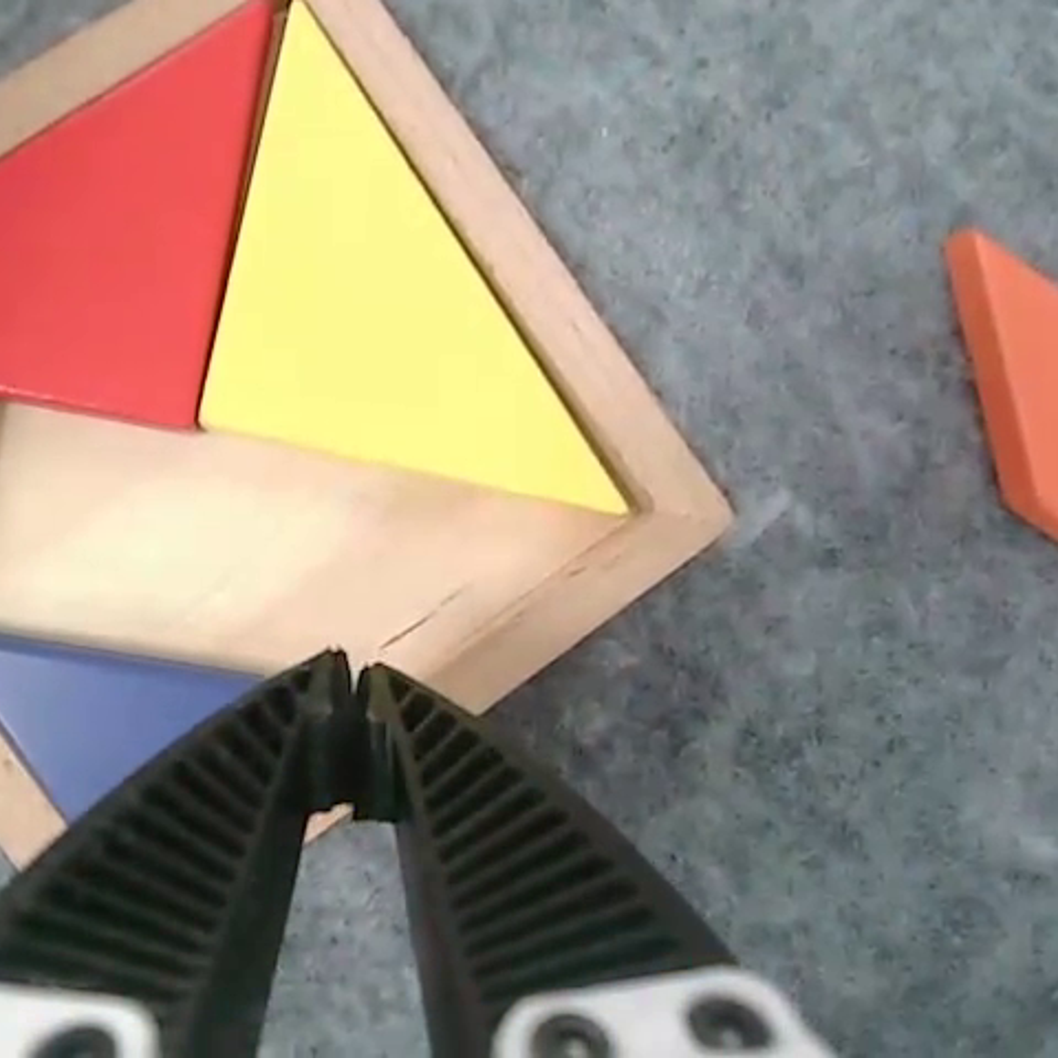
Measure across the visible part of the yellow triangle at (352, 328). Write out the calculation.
Actual size: about 5.2 cm
Edges: (203, 425), (465, 255)
Size in pixels = sqrt((465 - 203)^2 + (425 - 255)^2) = 312 px
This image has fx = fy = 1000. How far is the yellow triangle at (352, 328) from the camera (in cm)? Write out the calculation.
Distance from the camera = focal length * actual size / size in pixels = 1000 * 5.2 / 312 = 16.7 cm
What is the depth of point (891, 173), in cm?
18.2
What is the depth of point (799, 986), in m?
0.17
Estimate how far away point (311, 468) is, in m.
0.17
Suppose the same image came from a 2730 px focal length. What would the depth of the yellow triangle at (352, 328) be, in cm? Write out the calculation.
Distance from the camera = focal length * actual size / size in pixels = 2730 * 5.2 / 312 = 45.5 cm
